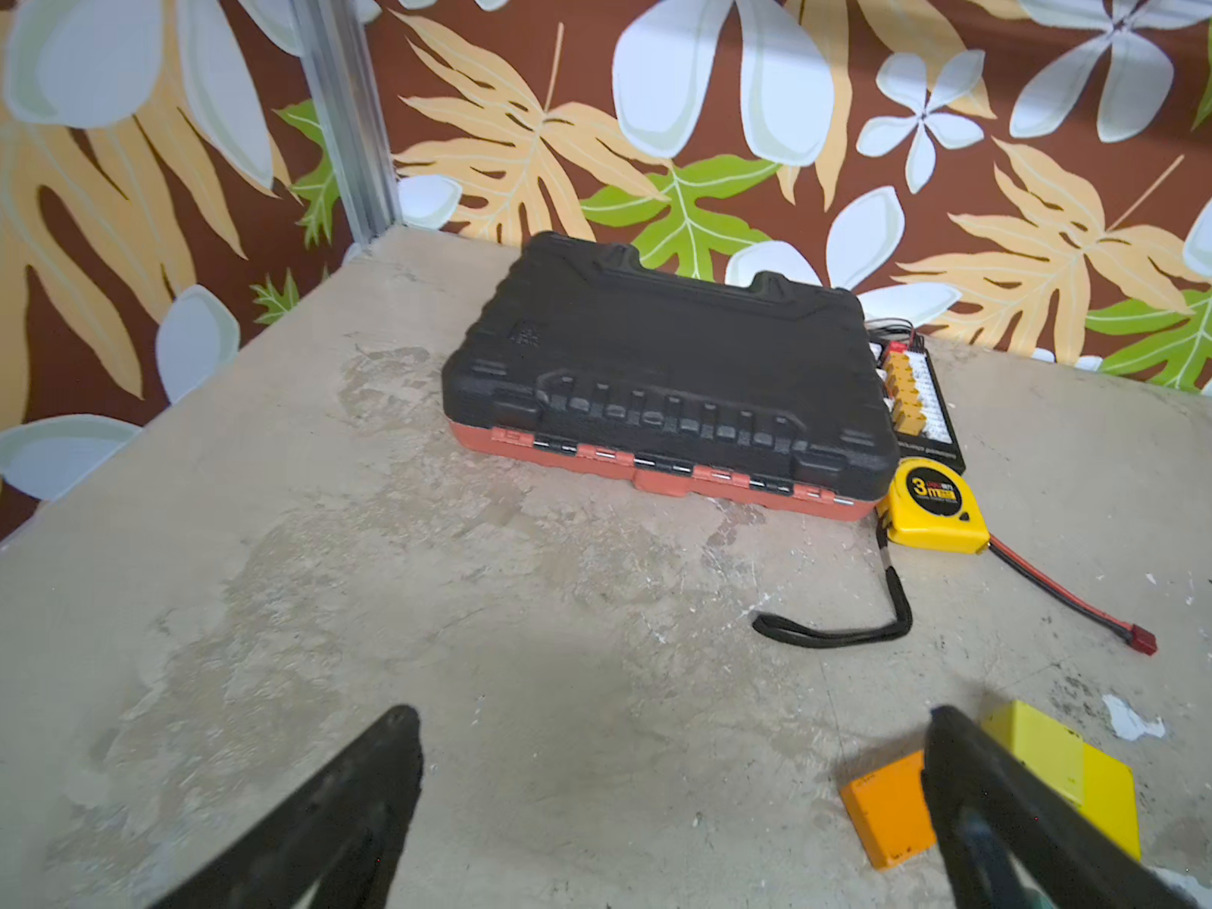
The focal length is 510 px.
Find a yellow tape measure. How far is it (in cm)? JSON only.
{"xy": [930, 506], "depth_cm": 30.8}
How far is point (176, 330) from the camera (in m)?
0.360
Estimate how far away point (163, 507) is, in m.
0.268
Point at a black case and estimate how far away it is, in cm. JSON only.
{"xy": [612, 354], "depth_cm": 31.0}
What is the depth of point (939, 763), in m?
0.090
